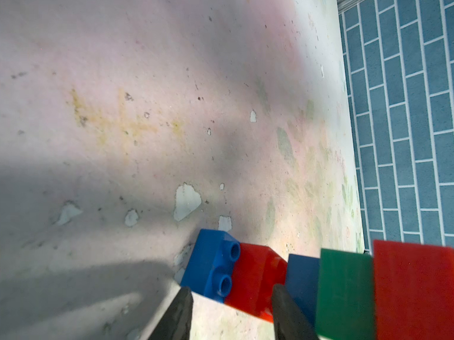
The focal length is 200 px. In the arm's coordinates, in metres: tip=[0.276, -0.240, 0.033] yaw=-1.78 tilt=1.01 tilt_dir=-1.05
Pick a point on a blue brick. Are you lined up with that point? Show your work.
Blue brick: pixel (214, 256)
Where the gripper would land if lowered straight down: (221, 284)
Gap right in the picture ≈ -0.002 m
Gap up in the picture ≈ 0.012 m
Picture right, in the arm's axes = (cos(yaw), sin(yaw)) = (cos(-1.78), sin(-1.78)) = (-0.208, -0.978)
Picture up, in the arm's axes = (-sin(yaw), cos(yaw)) = (0.978, -0.208)
Move = gap right × picture right + gap up × picture up = -0.002 × (-0.208, -0.978) + 0.012 × (0.978, -0.208) = (0.012, -0.001) m
Target = tip + move = (0.276, -0.240) + (0.012, -0.001) = (0.288, -0.241) m
Length of the move = √(0.012² + (-0.001)²) = 0.012 m
Lined up (within 0.02 m)? 0.012 < 0.02, so yes
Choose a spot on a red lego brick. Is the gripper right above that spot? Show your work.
Red lego brick: pixel (259, 269)
Where the gripper would land if lowered straight down: (221, 284)
Gap right in the picture ≈ 0.013 m
Gap up in the picture ≈ 0.007 m
Picture right, in the arm's axes = (cos(yaw), sin(yaw)) = (cos(-1.78), sin(-1.78)) = (-0.208, -0.978)
Picture up, in the arm's axes = (-sin(yaw), cos(yaw)) = (0.978, -0.208)
Move = gap right × picture right + gap up × picture up = 0.013 × (-0.208, -0.978) + 0.007 × (0.978, -0.208) = (0.004, -0.014) m
Target = tip + move = (0.276, -0.240) + (0.004, -0.014) = (0.280, -0.254) m
Length of the move = √(0.004² + (-0.014)²) = 0.015 m
Lined up (within 0.02 m)? 0.015 < 0.02, so yes
